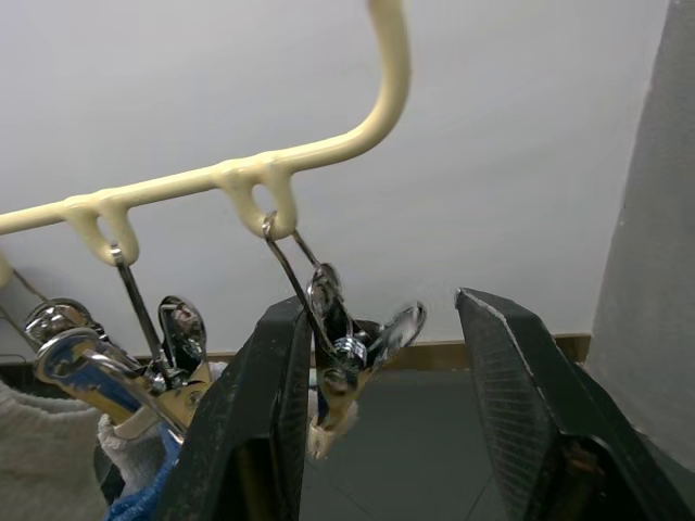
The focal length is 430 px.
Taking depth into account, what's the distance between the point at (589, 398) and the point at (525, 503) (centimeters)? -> Roughly 2.1 cm
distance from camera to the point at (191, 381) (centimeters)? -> Roughly 11.9 cm
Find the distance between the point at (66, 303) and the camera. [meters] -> Roughly 0.111 m
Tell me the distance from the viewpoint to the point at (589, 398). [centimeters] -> Roughly 6.4 cm
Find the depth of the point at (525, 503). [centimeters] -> Roughly 6.9 cm
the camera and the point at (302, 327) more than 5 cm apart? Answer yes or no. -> Yes
